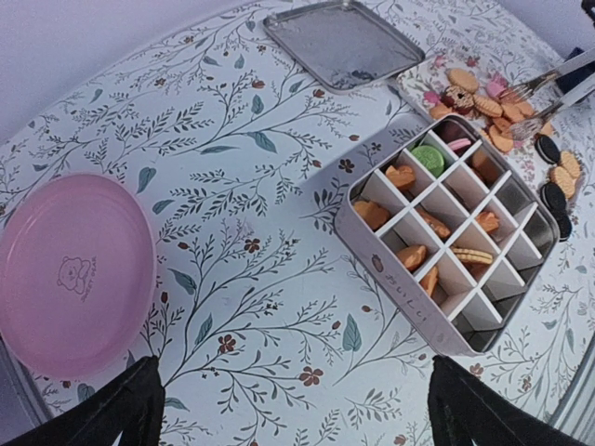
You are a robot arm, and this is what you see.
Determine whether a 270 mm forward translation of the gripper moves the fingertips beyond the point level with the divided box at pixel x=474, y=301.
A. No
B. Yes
B
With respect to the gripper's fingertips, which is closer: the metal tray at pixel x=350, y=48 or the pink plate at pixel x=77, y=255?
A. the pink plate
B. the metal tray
A
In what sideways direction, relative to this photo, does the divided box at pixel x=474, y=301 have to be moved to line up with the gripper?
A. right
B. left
B
